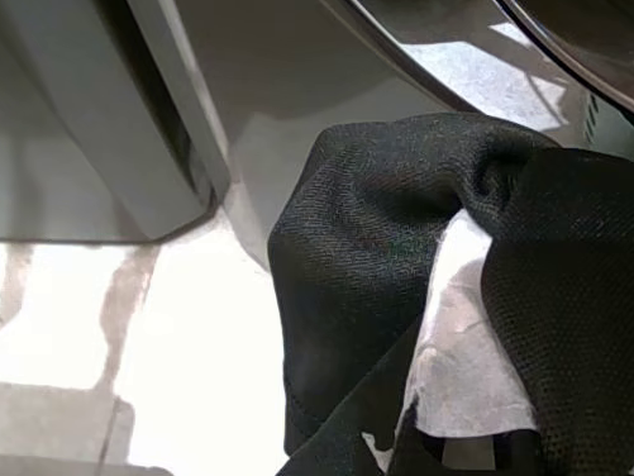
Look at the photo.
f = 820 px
Query: Looking at this photo, what's the depth of the spot at <392, 70>? Measure in centimeters. A rough figure will do.
Result: 37 cm
Query: Calculate the distance from the spot at <3, 460> to the spot at <376, 53>. Measure in centimeters. A rough figure will do.
Result: 49 cm
Query: Does the spot at <376, 53> appear deeper in the image than the spot at <94, 369>? Write 1 for yes and 0 for no.
Result: 0
Query: closer one? the spot at <236, 120> / the spot at <57, 276>
Result: the spot at <236, 120>
Query: Camera-to-spot at <3, 460> range? Measure in centimeters. A rough figure will do.
Result: 69 cm
